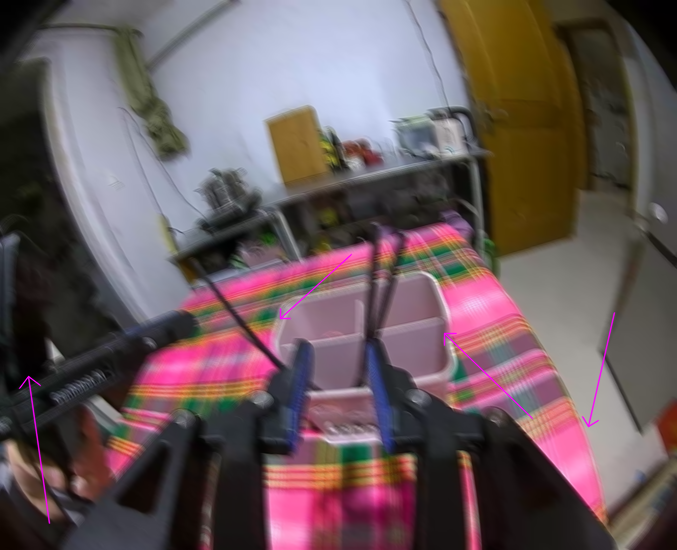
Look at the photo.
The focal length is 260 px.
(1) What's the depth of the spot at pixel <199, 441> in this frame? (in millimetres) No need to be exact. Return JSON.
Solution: {"value_mm": 62}
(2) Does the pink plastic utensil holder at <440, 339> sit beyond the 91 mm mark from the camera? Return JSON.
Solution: {"value": true}
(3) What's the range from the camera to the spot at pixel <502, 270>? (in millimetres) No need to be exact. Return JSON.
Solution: {"value_mm": 1361}
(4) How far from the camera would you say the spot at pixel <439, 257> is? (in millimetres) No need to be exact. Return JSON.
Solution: {"value_mm": 491}
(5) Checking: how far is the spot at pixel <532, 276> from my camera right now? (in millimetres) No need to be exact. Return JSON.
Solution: {"value_mm": 1228}
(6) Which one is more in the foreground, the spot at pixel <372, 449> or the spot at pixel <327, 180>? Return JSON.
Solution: {"value": "spot at pixel <372, 449>"}
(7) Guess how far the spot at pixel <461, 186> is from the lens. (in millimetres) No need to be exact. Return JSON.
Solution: {"value_mm": 1394}
